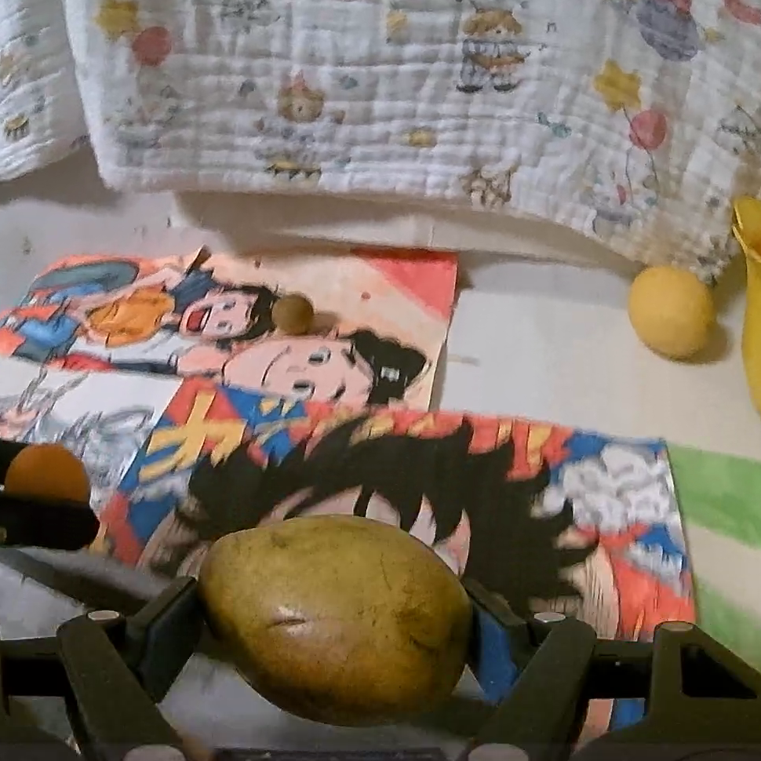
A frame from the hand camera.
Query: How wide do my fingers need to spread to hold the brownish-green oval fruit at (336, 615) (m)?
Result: About 0.056 metres
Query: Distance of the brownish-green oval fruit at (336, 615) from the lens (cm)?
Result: About 10.8 centimetres
